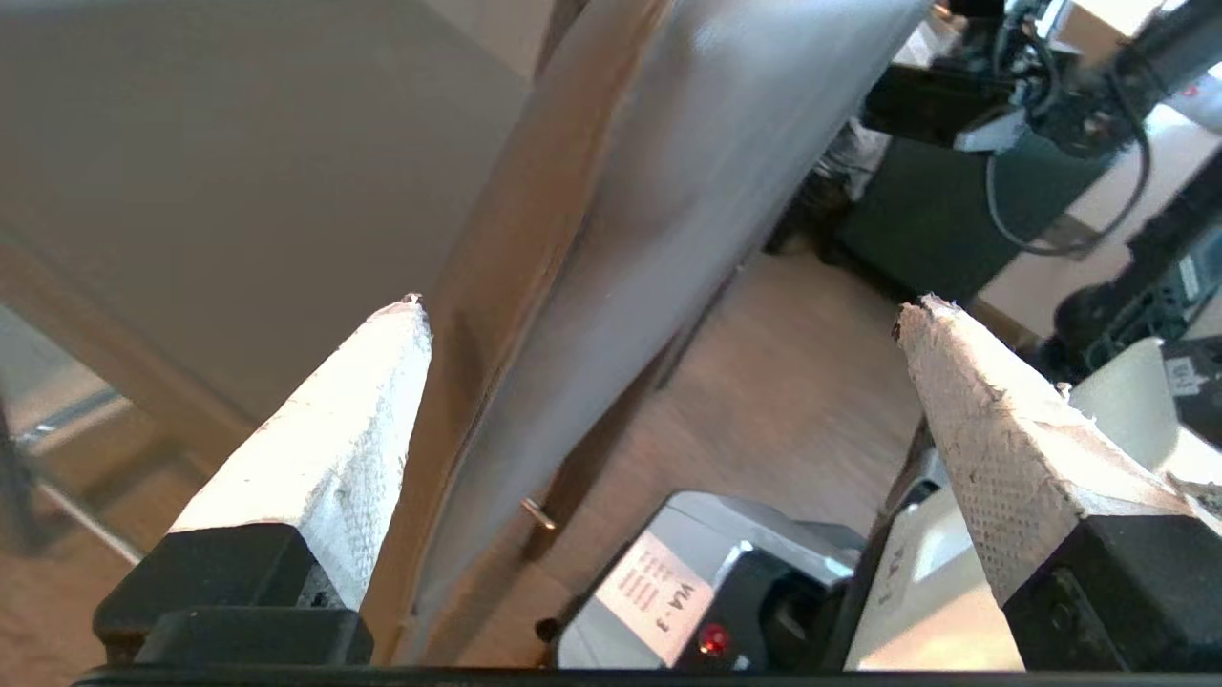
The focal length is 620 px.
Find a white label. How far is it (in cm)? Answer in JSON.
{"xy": [655, 594], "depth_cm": 64.1}
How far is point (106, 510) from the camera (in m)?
0.729
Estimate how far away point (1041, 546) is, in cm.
8.9
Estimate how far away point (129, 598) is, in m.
0.071
